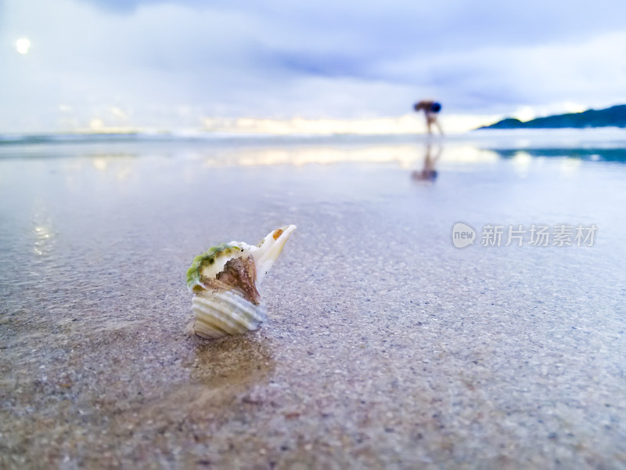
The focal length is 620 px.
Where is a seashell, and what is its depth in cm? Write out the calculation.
Position in the image: (232, 284)
Edges: (197, 334), (286, 225)
Span in the image = √((286 − 197)² + (334 − 225)²) = 141 px
Real span ≈ 5.0 cm
Distance = focal length × real span ÷ span in the image = 620 × 5.0 ÷ 141 = 22.0 cm
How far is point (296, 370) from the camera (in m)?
0.205
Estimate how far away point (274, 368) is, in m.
0.206
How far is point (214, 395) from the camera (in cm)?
19.3
